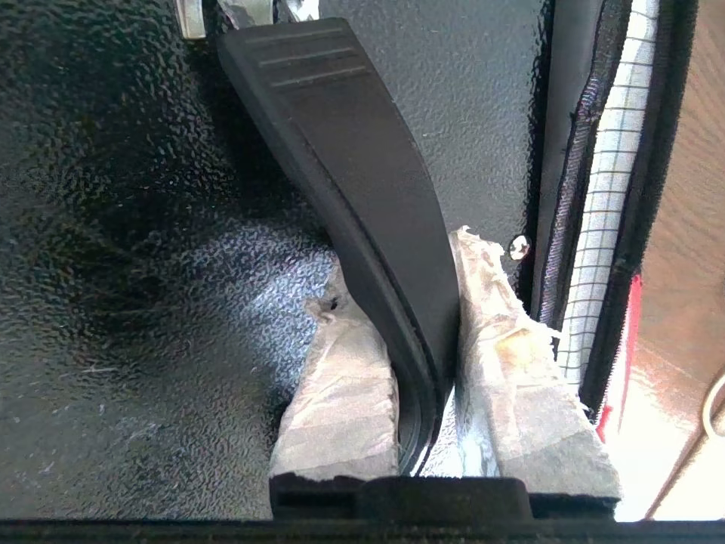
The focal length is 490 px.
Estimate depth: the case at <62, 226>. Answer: 21.7 centimeters
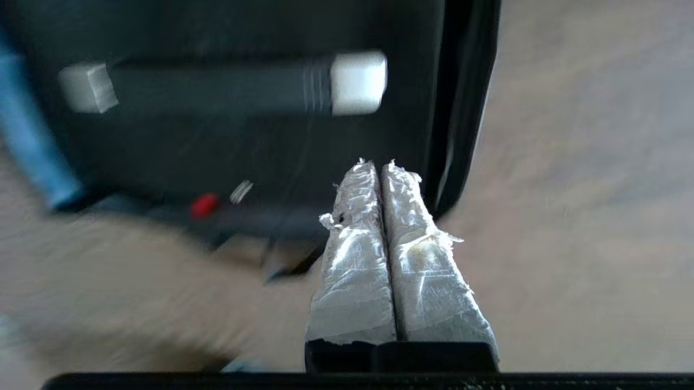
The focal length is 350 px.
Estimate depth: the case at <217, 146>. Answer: 22.4 centimeters
